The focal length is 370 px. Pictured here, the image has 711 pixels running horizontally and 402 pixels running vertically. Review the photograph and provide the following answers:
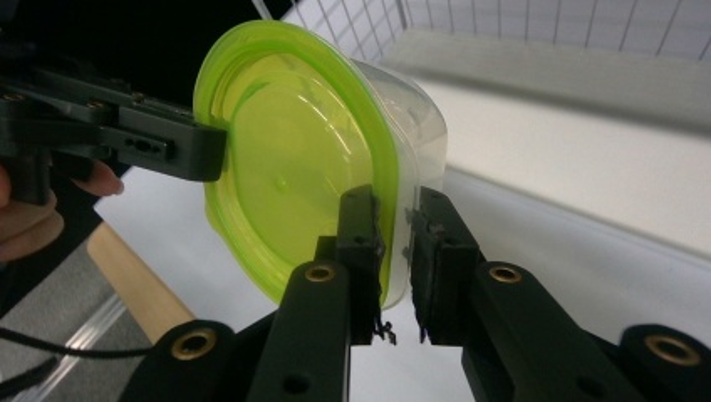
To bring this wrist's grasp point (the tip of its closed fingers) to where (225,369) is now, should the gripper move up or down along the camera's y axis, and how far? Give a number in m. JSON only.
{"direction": "down", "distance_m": 0.018}

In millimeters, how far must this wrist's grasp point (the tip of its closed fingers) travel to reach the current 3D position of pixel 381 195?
13

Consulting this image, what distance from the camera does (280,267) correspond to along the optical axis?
0.535 feet

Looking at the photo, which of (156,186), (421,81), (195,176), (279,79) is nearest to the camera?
(279,79)

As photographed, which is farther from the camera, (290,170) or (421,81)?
(421,81)

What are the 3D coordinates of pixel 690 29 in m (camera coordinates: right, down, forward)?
(0.272, -0.139, 0.295)

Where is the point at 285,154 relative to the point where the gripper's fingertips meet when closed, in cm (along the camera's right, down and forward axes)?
(-3.4, -2.3, 2.2)

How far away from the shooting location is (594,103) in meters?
0.285

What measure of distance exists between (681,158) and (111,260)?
21.05 inches

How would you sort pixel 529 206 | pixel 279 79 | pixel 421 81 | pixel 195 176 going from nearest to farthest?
pixel 279 79, pixel 195 176, pixel 529 206, pixel 421 81

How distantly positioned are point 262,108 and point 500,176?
207 mm

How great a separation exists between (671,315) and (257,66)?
0.261m

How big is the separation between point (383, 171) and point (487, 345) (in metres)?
0.051

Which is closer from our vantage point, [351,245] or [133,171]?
[351,245]

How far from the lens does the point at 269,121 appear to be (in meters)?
0.134

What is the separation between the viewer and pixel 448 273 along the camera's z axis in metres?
0.075

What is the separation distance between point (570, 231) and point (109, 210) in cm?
48.9

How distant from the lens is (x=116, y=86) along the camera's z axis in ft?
0.551

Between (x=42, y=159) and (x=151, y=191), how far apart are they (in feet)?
1.019

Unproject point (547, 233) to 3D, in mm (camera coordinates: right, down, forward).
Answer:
(137, 24, 259)

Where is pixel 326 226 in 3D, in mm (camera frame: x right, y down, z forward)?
(-10, 10, 132)

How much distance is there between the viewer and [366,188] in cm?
10.7

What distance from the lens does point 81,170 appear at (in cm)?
17.6

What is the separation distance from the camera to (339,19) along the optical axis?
0.490m

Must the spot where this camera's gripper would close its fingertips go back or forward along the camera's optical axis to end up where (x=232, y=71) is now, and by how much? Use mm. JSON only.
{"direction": "forward", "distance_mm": 21}

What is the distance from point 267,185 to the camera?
14.7 cm
